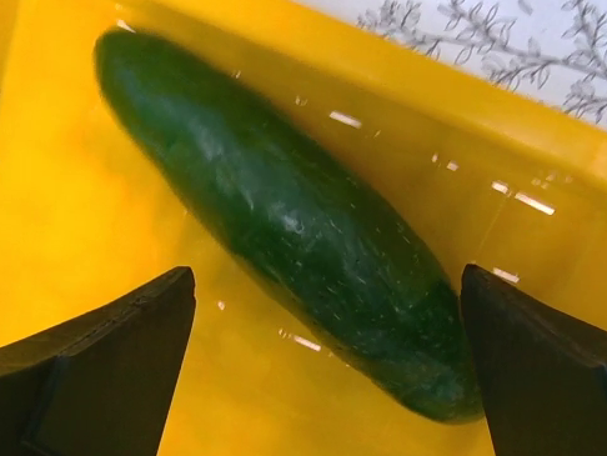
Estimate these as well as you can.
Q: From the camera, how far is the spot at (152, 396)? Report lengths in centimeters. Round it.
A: 12 centimeters
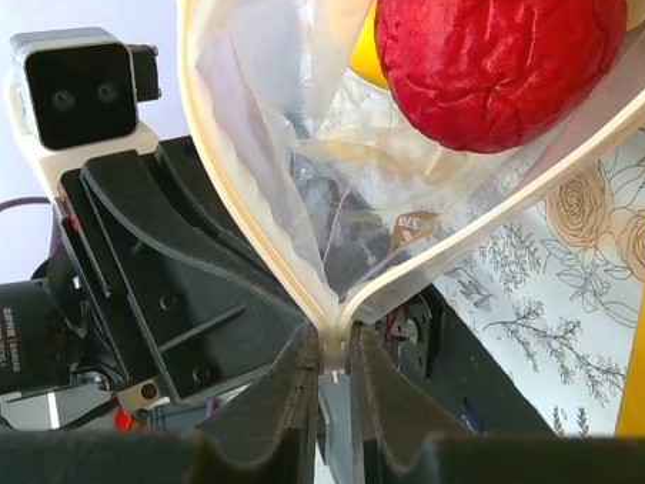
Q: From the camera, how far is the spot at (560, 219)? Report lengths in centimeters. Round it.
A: 24 centimeters
